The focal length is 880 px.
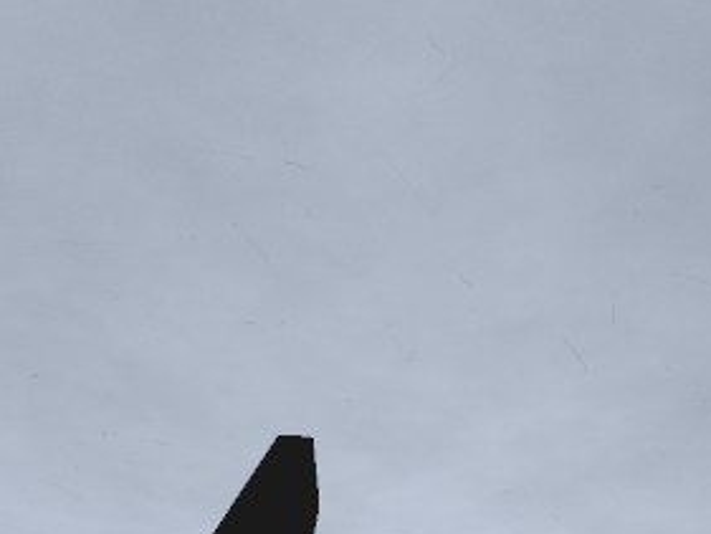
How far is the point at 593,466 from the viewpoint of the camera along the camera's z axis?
0.310 m

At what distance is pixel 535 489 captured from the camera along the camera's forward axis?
32.4 cm

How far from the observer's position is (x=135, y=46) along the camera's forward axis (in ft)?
0.596

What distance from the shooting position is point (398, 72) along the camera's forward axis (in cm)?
18.2

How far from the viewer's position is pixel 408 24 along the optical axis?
6.79 inches
